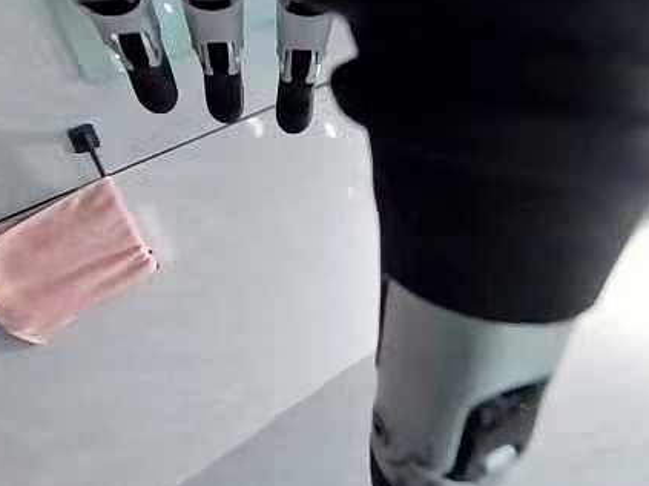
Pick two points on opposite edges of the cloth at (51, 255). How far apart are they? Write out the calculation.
Physical size ≈ 17.7 cm
Edges: (32, 217), (80, 311)
Size in the image = √((80 − 32)² + (311 − 217)²) = 106 px
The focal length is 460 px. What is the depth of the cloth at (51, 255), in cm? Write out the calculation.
Depth = focal length × physical size / size in the image = 460 × 17.7 / 106 = 76.8 cm
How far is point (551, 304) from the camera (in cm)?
6.8
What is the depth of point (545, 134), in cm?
5.3
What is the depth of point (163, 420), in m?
0.959
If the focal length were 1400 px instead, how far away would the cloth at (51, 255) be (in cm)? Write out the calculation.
Depth = focal length × physical size / size in the image = 1400 × 17.7 / 106 = 233.8 cm
